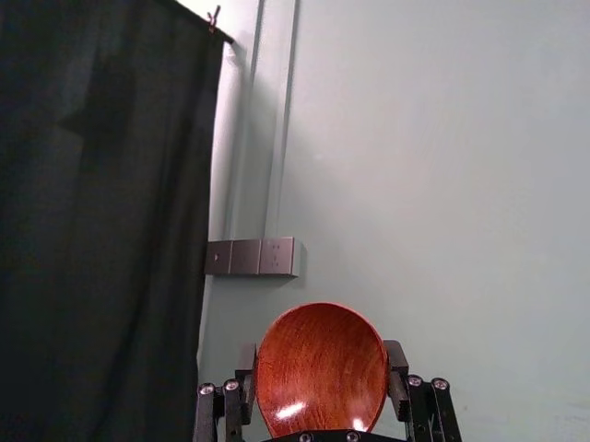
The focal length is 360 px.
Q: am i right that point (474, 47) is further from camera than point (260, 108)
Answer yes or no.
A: no
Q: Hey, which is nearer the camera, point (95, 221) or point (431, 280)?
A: Point (431, 280) sits closer.
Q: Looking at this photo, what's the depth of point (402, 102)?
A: 805 millimeters from the camera.
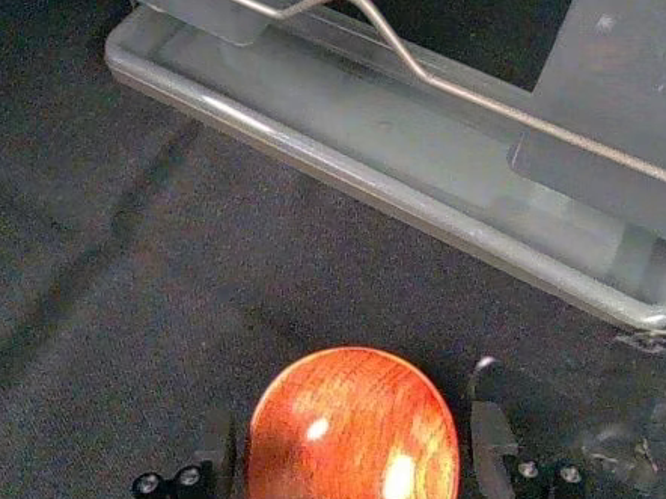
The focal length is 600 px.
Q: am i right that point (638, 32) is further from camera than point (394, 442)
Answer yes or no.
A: no
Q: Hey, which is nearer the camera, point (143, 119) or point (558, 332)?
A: Point (558, 332) sits closer.
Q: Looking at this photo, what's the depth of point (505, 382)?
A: 201 millimeters from the camera.
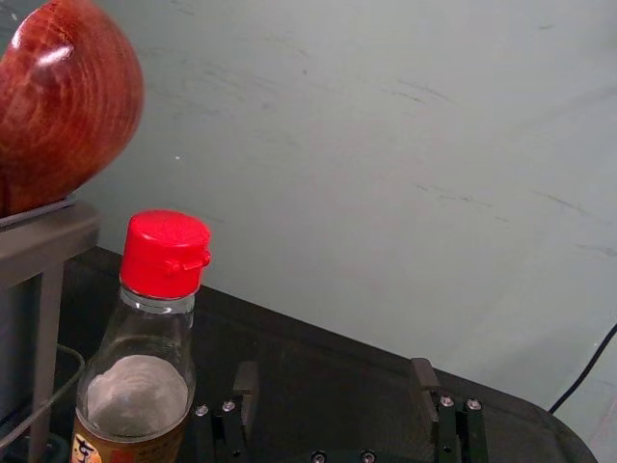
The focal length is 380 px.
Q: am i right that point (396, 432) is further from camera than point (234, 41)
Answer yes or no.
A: no
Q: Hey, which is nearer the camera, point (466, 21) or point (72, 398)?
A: Point (72, 398) sits closer.
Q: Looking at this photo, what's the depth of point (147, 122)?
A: 660 millimeters from the camera.
